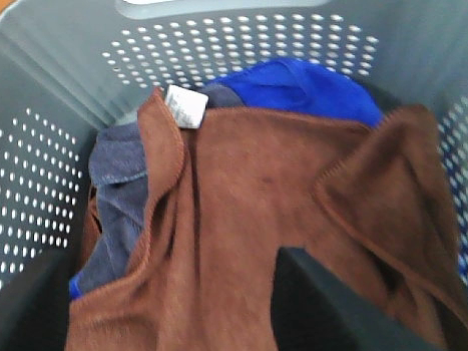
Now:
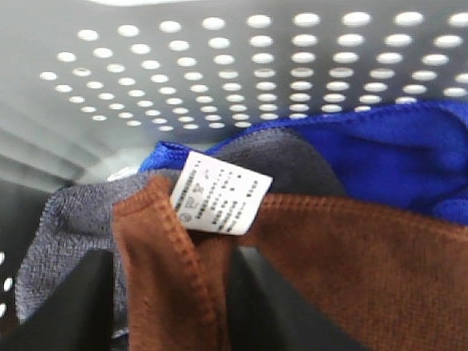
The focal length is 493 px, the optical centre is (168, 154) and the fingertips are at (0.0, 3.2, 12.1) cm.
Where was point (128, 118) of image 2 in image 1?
[141, 82]
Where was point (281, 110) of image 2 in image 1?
[215, 72]
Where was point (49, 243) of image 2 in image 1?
[104, 144]
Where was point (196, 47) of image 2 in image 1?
[169, 36]
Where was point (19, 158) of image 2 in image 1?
[87, 106]
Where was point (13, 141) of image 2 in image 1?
[85, 94]
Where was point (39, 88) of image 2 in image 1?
[101, 62]
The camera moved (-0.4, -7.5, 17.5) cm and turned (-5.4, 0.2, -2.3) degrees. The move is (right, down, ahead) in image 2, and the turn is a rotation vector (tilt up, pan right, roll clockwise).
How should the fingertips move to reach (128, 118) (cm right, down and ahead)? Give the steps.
Same point in image 1: (141, 82)
Lens distortion: small
Corrected for the turn = (141, 82) rotated by (5.4, -0.2, 2.3) degrees = (143, 33)
Disparity in y = 33 - 118 = -85 px
Pixels from centre = 33 - 154 = -121 px
Depth = (focal length * move down - pixels from centre * move ahead) / disparity = (493 * (-7.5) - (-121) * 17.5) / (-85) = (-3697.5 - (-2117.5)) / (-85) = -1580 / (-85) = 18.6 cm
Right of the camera = (x - centre x) * depth / focal length = (128 - 168) * 18.6 / 493 = -1.5 cm
Down from the camera = (y - centre y) * depth / focal length = (118 - 154) * 18.6 / 493 = -1.4 cm
From the fingertips = (right, down, depth) - fingertips = (-1.5, -1.4, 18.6) - (0.0, 3.2, 12.1) = (-1.5, -4.6, 6.5) cm
Is that point where the fingertips would close? no
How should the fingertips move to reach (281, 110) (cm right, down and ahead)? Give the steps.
Same point in image 1: (215, 72)
Lens distortion: small
Corrected for the turn = (215, 72) rotated by (5.4, -0.2, 2.3) degrees = (218, 25)
Disparity in y = 25 - 110 = -85 px
Pixels from centre = 25 - 154 = -129 px
Depth = (focal length * move down - pixels from centre * move ahead) / disparity = (493 * (-7.5) - (-129) * 17.5) / (-85) = (-3697.5 - (-2257.5)) / (-85) = -1440 / (-85) = 16.9 cm
Right of the camera = (x - centre x) * depth / focal length = (281 - 168) * 16.9 / 493 = 3.9 cm
Down from the camera = (y - centre y) * depth / focal length = (110 - 154) * 16.9 / 493 = -1.5 cm
From the fingertips = (right, down, depth) - fingertips = (3.9, -1.5, 16.9) - (0.0, 3.2, 12.1) = (3.9, -4.7, 4.8) cm
Is that point where the fingertips would close? no
